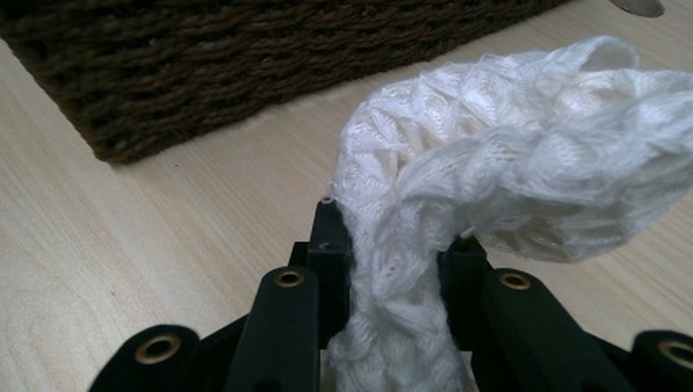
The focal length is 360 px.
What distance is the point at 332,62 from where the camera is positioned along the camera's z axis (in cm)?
19.0

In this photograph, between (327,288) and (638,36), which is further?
(638,36)

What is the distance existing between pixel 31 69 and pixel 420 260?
0.146m

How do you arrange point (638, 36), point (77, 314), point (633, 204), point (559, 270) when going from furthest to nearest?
1. point (638, 36)
2. point (559, 270)
3. point (77, 314)
4. point (633, 204)

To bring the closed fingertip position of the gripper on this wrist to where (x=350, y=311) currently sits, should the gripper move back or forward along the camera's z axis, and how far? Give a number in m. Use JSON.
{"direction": "back", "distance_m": 0.033}

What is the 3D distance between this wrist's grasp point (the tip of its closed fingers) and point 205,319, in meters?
0.078

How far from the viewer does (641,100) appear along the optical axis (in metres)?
0.063

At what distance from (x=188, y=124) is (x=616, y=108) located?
6.48 inches

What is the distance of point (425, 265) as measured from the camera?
75mm

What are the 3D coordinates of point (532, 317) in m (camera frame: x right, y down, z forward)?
(0.031, 0.020, 0.059)

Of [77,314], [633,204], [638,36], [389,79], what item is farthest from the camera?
[638,36]

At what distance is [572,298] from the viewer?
0.154 m

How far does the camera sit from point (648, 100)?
0.206ft

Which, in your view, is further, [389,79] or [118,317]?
[389,79]

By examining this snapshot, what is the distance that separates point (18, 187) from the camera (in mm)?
156

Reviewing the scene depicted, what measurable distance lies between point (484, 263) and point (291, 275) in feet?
0.131

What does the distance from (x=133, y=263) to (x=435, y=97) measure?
13.4 centimetres

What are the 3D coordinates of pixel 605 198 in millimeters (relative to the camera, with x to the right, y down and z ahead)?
(46, 0, 63)

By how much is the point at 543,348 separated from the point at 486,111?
0.153ft

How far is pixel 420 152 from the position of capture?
8.0 centimetres

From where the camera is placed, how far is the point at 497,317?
61 millimetres

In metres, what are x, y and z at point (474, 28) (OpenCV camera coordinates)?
(0.086, -0.112, 0.235)

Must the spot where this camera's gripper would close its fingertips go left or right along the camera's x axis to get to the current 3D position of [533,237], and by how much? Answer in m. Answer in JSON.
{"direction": "right", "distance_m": 0.032}

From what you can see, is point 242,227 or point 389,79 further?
point 389,79

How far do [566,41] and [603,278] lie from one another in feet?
0.605

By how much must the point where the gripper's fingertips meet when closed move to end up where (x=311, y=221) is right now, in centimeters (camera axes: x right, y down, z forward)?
(-2.5, 0.5, 4.9)

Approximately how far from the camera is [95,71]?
13.0cm
